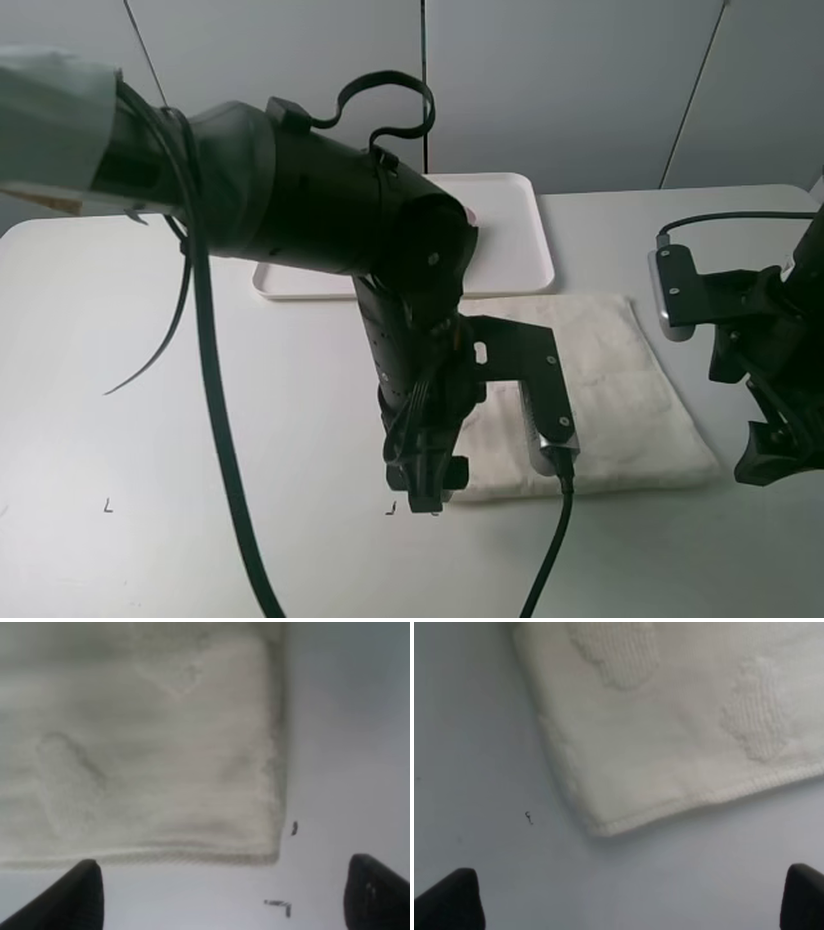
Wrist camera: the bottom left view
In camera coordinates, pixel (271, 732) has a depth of 14.4 cm.
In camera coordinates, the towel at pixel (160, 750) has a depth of 15.0 cm.
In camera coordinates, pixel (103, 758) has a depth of 15.2 cm.
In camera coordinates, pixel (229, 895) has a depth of 17.0 cm.
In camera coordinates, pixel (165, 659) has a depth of 14.0 cm.
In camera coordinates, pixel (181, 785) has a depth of 15.3 cm.
